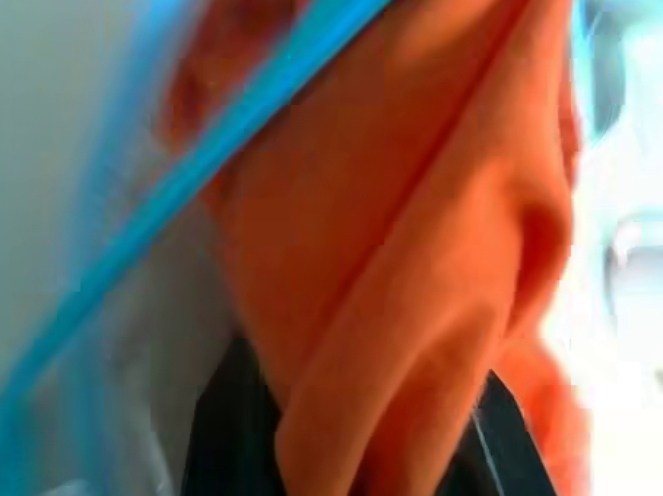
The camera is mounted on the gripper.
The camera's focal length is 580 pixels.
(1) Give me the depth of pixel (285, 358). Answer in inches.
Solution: 2.6 in
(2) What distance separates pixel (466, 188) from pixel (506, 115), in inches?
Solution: 0.4 in
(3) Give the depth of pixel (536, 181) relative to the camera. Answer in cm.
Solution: 6.7 cm
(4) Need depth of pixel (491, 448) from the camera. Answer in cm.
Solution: 6.4 cm
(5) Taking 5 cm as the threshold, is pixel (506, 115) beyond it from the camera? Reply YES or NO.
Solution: YES
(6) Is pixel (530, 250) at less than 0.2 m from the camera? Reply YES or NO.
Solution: YES
